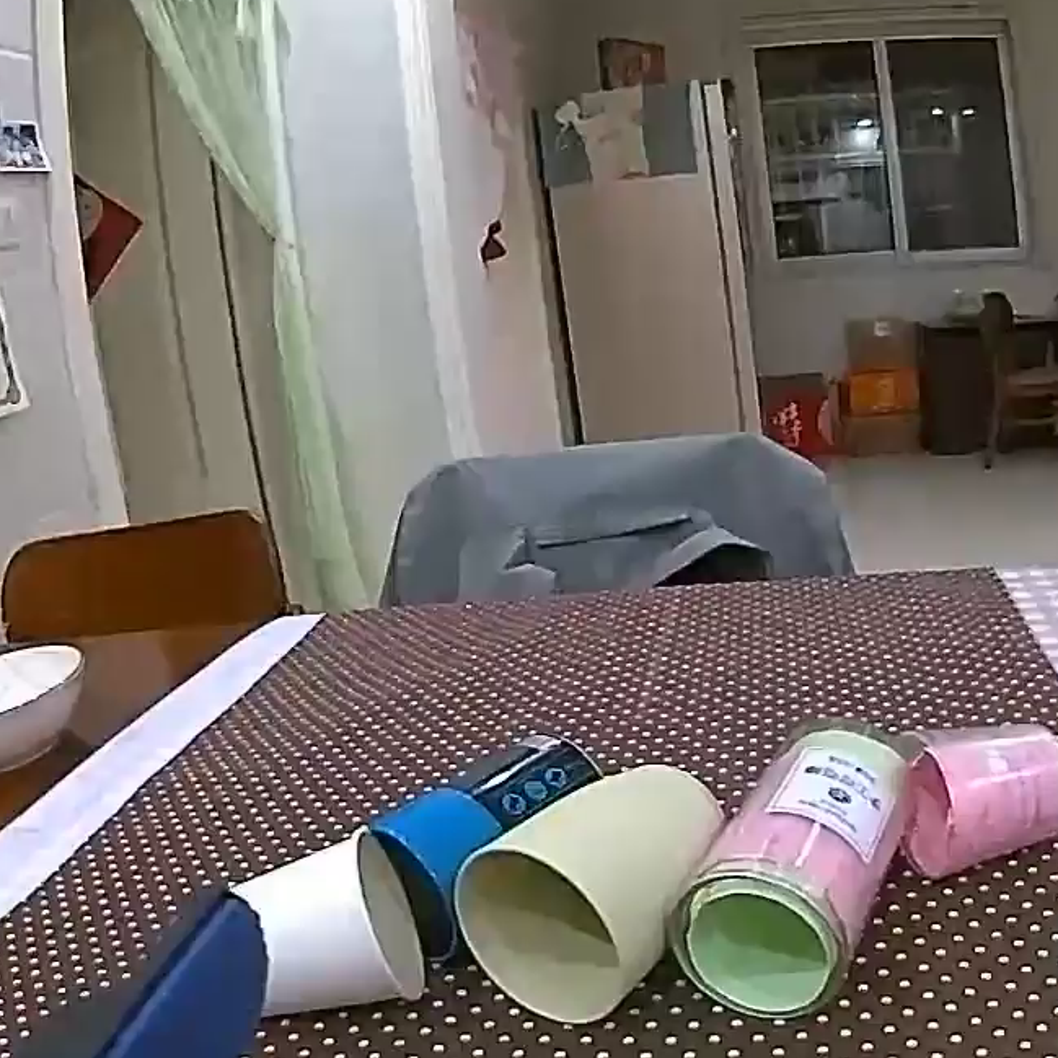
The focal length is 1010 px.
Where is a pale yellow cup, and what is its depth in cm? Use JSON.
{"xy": [589, 890], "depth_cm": 34.1}
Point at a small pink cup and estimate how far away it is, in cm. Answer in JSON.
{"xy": [988, 797], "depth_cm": 40.7}
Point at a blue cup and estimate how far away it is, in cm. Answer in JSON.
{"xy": [471, 814], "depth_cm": 41.3}
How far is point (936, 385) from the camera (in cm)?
465.4
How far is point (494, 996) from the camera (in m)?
0.388
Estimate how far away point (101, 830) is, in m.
0.542
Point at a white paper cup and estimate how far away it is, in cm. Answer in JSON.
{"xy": [325, 939], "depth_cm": 35.4}
